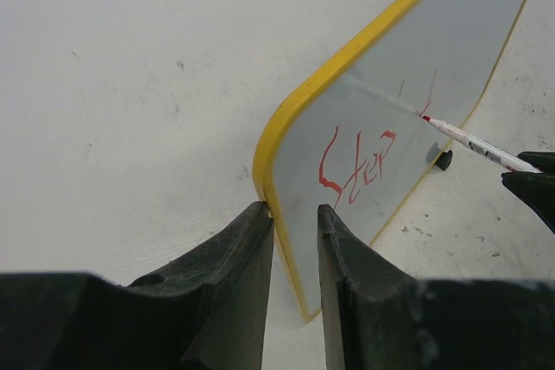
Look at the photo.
> how much left or right till im lined up with the white marker at pixel (503,158)
Use a full sentence.
I need to move sideways to line up with the white marker at pixel (503,158), and the move is 14.2 centimeters right.
> Distance from the jaw tips to the white marker at pixel (503,158) along the approach axis? Use a full sentence.
The remaining forward travel before the fingers are even with the white marker at pixel (503,158) is 8.7 centimeters.
> how far left-right is the whiteboard at pixel (346,155) relative to the hand
Use a full sentence.
To be in line with the whiteboard at pixel (346,155), the fingertips should slide 2.5 centimeters right.
> How far ahead of the fingertips is the whiteboard at pixel (346,155), measured along the gripper's pointing direction? Use a full sentence.
For the fingertips to be even with the whiteboard at pixel (346,155), the arm must advance 4.0 centimeters.
